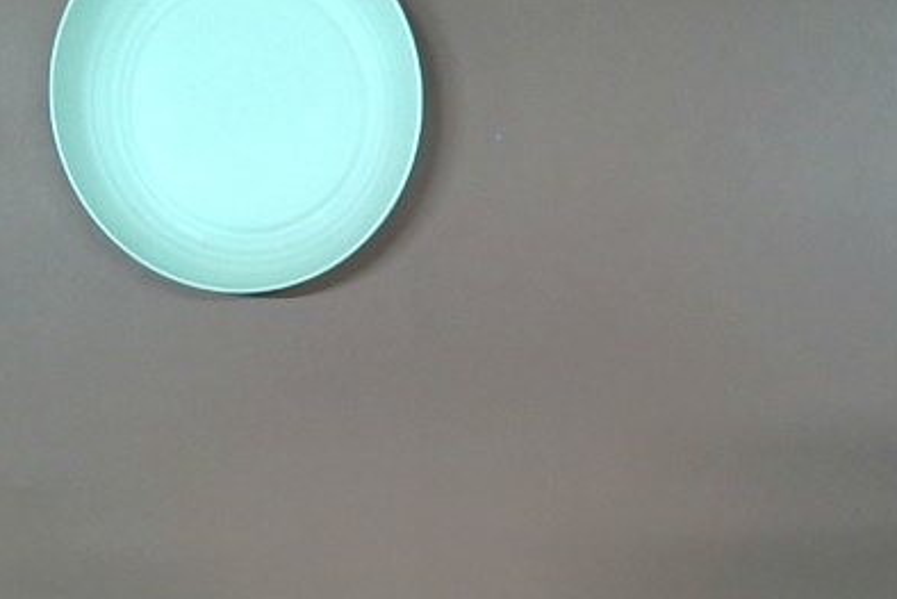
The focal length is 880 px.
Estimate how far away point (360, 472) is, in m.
0.58
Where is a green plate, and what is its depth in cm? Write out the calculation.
Location: (237, 78)
Endpoints: (51, 95), (422, 95)
Span in the image = 422 - 51 = 371 px
True span ≈ 22.7 cm
Depth = focal length · true span / span in the image = 880 · 22.7 / 371 = 53.8 cm
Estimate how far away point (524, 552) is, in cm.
58.6
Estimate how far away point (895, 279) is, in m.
0.54
